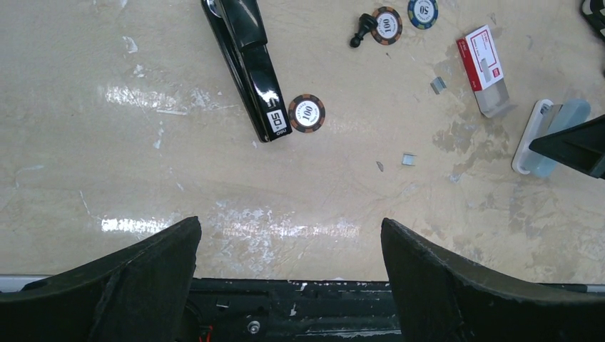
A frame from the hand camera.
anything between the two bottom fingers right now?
no, nothing gripped
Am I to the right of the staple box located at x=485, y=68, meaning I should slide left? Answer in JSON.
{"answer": false}
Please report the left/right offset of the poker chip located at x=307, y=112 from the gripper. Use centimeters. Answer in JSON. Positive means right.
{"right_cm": 0.8}
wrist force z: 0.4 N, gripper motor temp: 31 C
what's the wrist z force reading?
0.4 N
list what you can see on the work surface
A black stapler, poker chips, a small black piece like a chess pawn, a red and white box, a white and light blue object, and a few small metallic bits.
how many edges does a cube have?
A cube has 12 edges.
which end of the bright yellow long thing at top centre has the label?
it's black, not yellow; label's on the lower end
